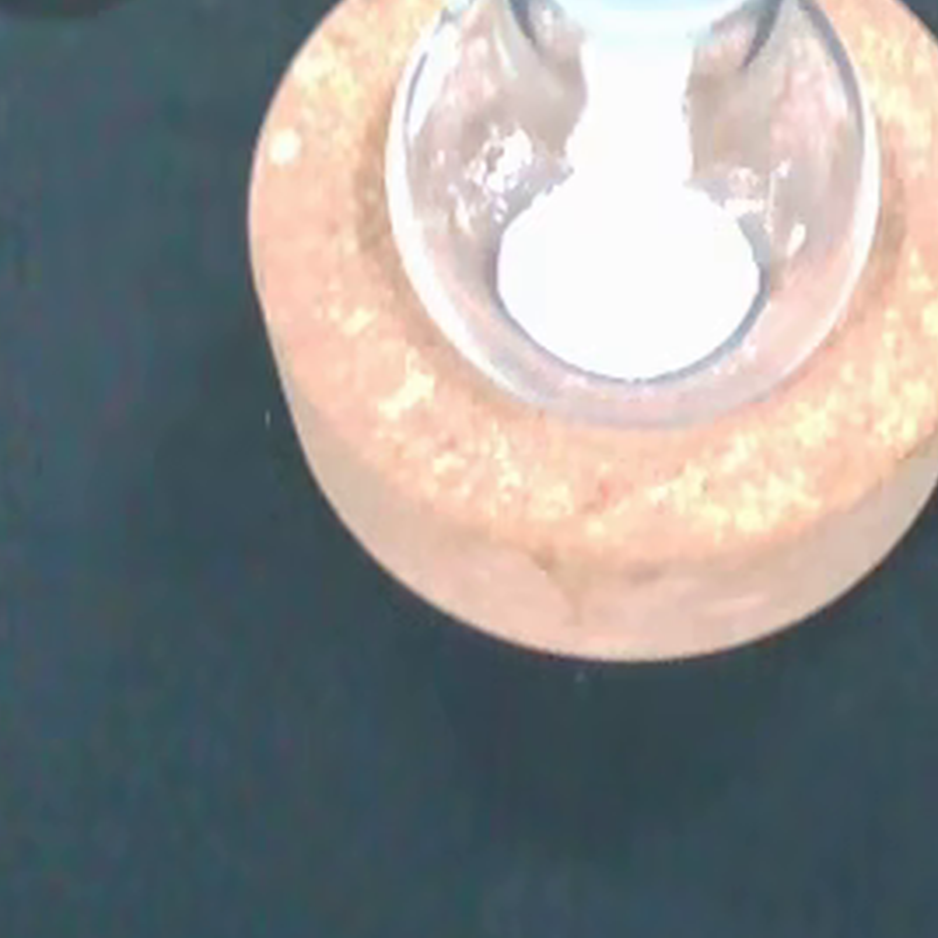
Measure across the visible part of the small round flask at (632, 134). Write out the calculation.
True size ~ 4.9 cm
Opposite edges: (390, 134), (873, 134)
Apparent size = 873 - 390 = 483 px
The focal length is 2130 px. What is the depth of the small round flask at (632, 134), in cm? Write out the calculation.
Distance = focal length * true size / apparent size = 2130 * 4.9 / 483 = 21.6 cm
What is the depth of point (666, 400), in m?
0.215
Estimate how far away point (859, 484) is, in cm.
21.4
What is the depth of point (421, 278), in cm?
21.5
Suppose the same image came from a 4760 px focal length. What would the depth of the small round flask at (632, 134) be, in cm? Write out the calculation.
Distance = focal length * true size / apparent size = 4760 * 4.9 / 483 = 48.3 cm
